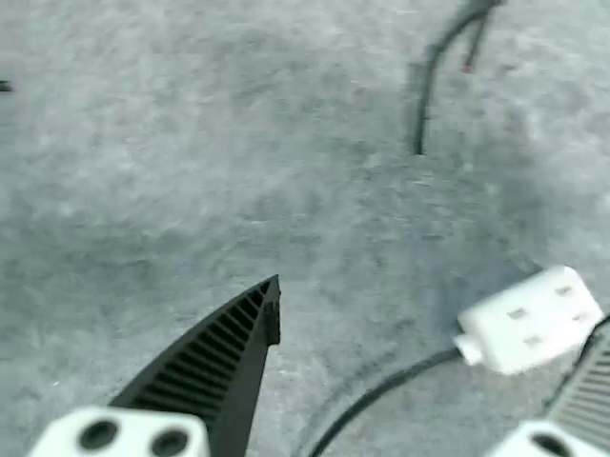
Query: So how long's the white plug at (545, 316)?
Options: 12.4 cm | 5.6 cm
Result: 5.6 cm
